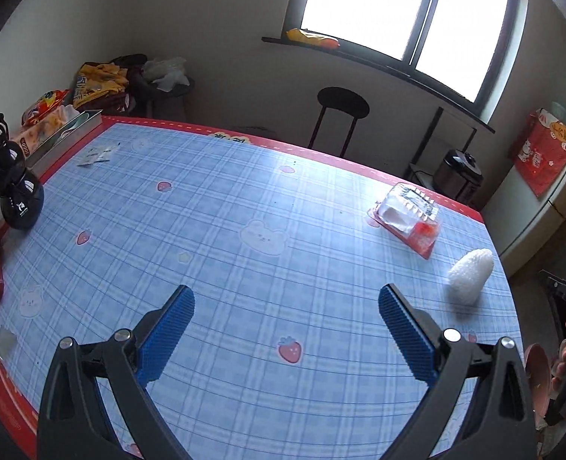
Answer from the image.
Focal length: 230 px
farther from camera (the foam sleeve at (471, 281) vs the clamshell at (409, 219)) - the clamshell
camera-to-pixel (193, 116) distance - 1131 mm
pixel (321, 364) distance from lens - 215 mm
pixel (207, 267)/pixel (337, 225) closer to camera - pixel (207, 267)
